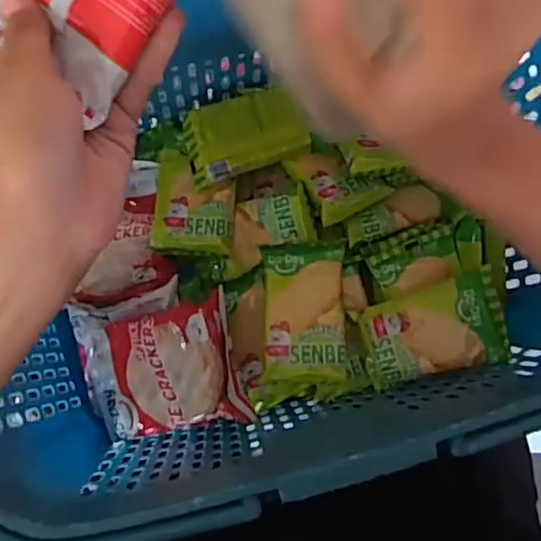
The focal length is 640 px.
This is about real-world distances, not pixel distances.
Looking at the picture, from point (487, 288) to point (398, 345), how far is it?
69 millimetres

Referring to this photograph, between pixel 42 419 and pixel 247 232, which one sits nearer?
pixel 42 419

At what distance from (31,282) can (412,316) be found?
25.6cm

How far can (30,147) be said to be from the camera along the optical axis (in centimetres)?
23.7

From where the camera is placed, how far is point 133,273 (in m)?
0.48

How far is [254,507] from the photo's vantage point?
0.994ft

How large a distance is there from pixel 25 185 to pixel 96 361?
219 mm

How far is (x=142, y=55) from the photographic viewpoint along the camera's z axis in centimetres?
27.2

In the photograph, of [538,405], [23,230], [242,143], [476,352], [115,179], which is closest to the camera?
[23,230]

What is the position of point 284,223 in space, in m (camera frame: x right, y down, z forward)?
(0.010, -0.033, 0.455)

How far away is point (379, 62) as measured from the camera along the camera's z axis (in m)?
0.21

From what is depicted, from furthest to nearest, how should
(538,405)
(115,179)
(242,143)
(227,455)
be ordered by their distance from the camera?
(242,143) > (227,455) > (538,405) > (115,179)

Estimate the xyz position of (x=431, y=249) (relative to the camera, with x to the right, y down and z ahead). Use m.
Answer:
(0.112, -0.015, 0.438)

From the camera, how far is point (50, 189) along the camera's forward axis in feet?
0.79

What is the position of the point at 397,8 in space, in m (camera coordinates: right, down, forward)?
(0.038, -0.078, 0.188)

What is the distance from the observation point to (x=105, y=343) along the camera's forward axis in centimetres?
43.2

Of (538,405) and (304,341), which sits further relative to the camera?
(304,341)

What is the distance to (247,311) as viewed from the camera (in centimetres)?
45.5

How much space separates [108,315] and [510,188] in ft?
0.94

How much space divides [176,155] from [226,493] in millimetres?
262

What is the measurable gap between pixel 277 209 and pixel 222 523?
228mm

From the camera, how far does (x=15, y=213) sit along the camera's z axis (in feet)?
0.78
